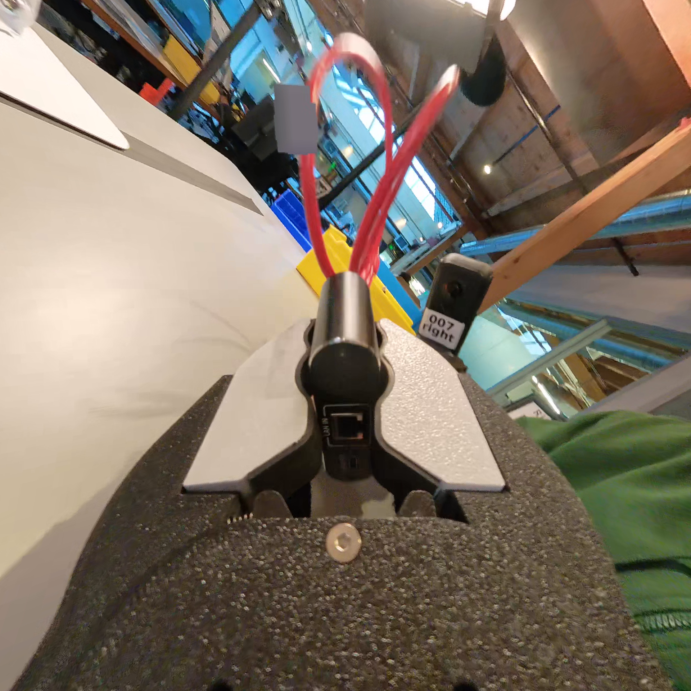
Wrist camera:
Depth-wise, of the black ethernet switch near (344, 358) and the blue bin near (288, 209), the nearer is the black ethernet switch.
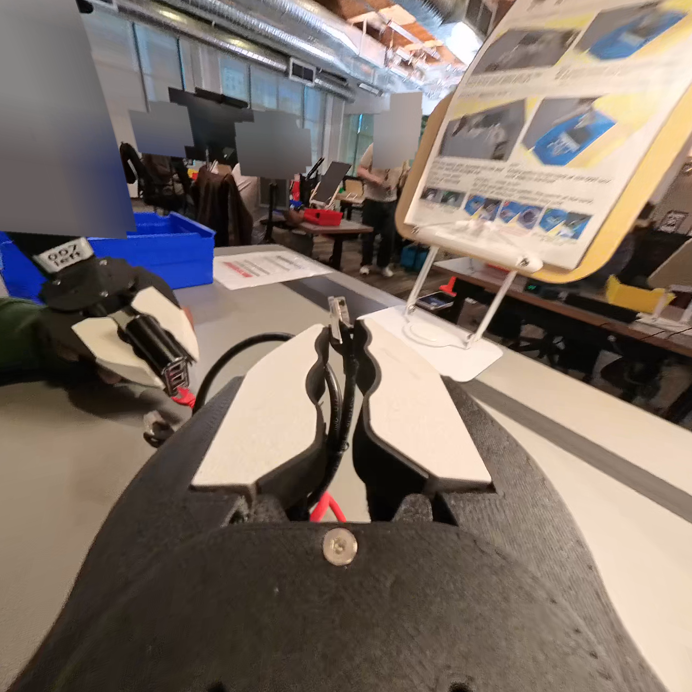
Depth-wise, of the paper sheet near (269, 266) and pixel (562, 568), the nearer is pixel (562, 568).
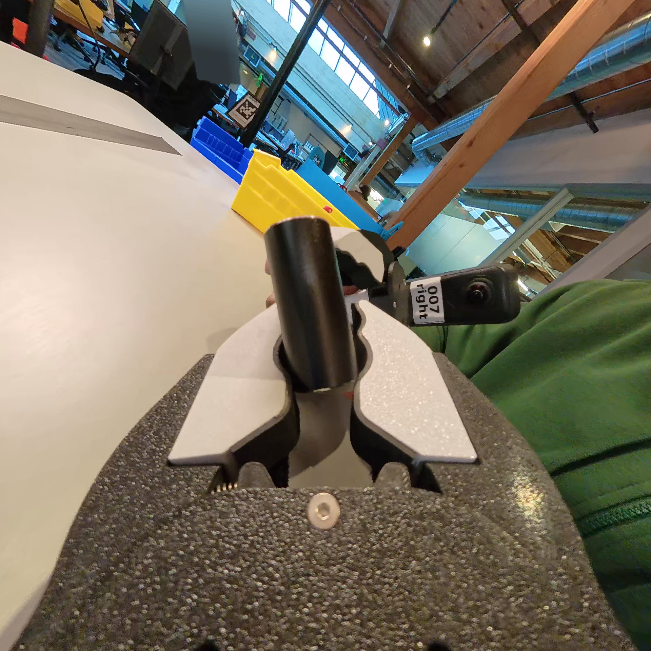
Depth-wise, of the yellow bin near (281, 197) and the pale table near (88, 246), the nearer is the pale table.
